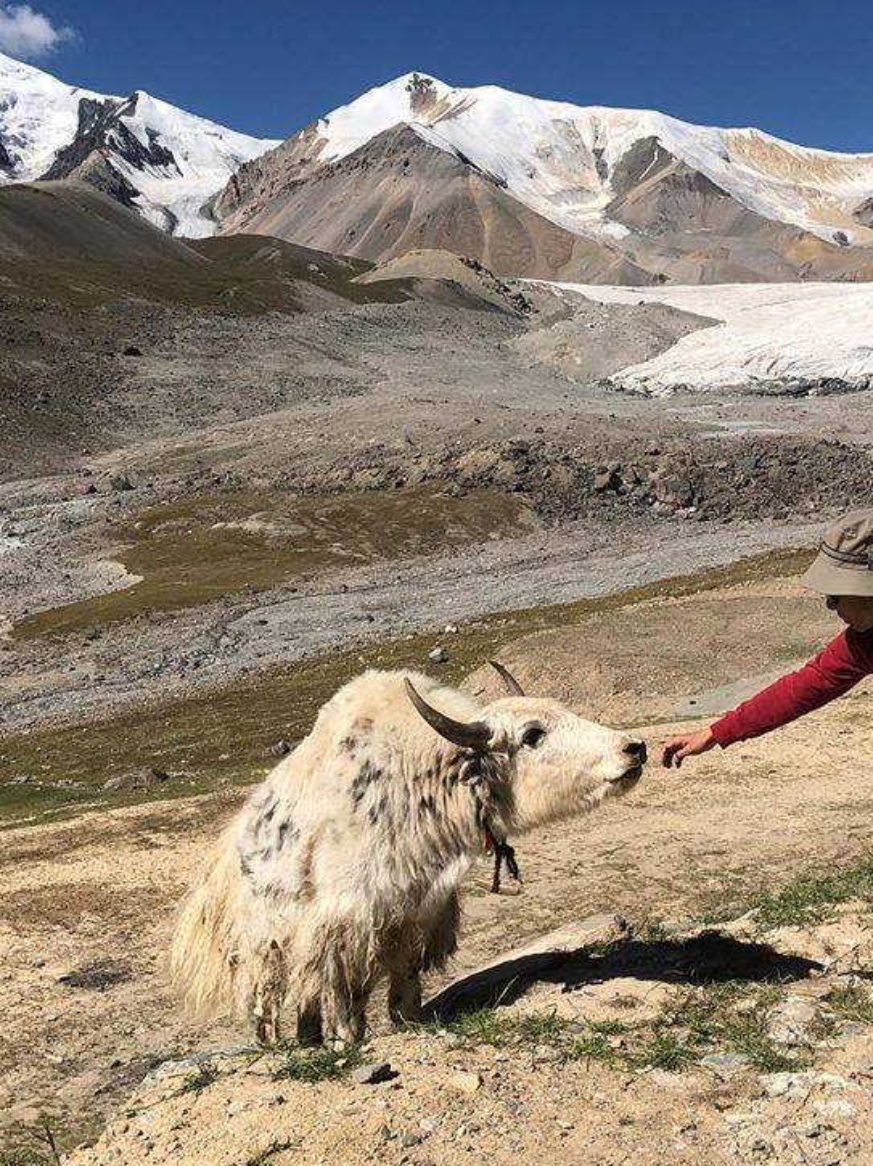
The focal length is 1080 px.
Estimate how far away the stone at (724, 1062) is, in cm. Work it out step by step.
Edge pixels: (698, 1063), (750, 1063)
Physical size ≈ 25.8 cm
Size in the image = 750 − 698 = 52 px
Depth = focal length × physical size / size in the image = 1080 × 25.8 / 52 = 535.8 cm
